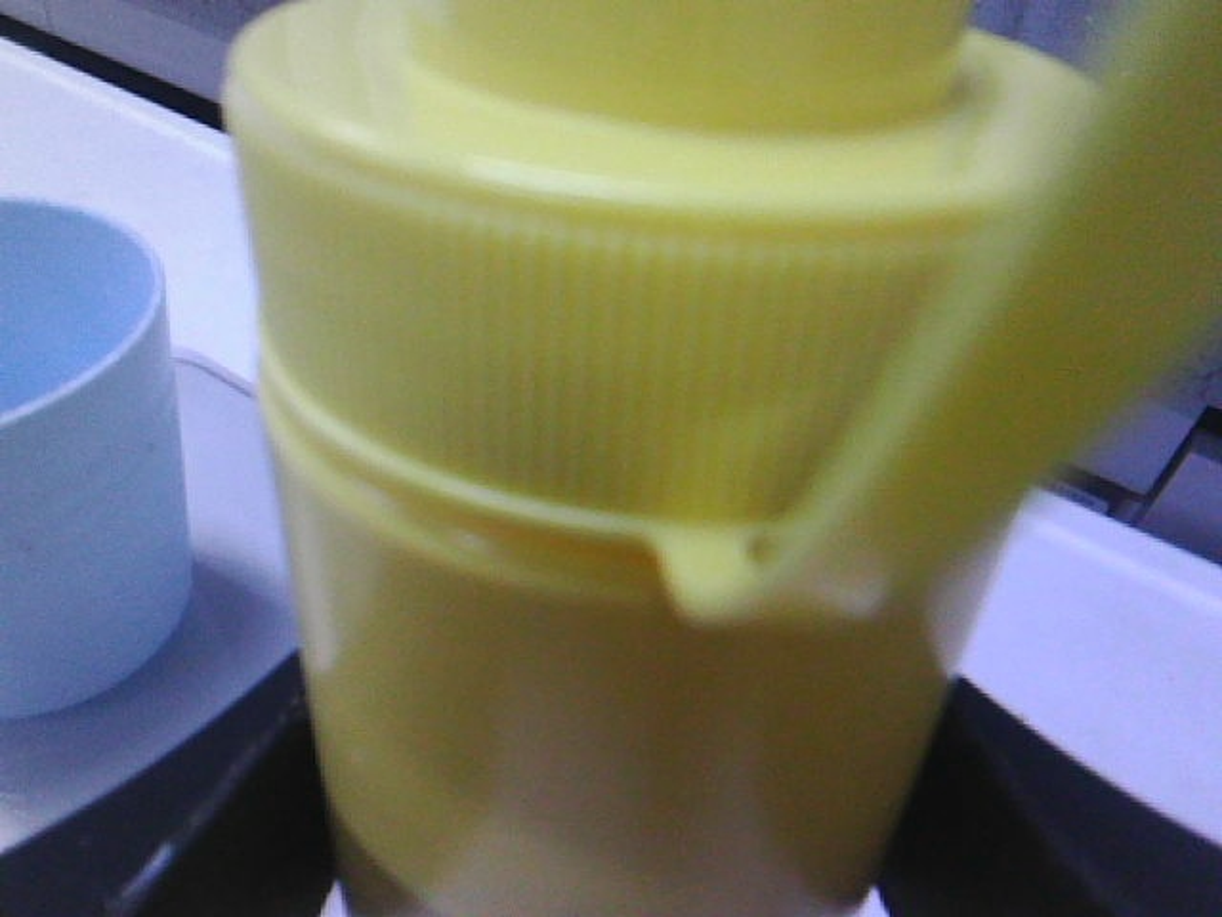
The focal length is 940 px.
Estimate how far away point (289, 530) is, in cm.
7.3
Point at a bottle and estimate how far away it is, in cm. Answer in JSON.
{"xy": [611, 480], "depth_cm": 5.7}
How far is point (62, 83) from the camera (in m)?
0.488
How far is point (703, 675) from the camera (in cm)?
6.0
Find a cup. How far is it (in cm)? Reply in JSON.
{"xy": [77, 480], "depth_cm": 15.3}
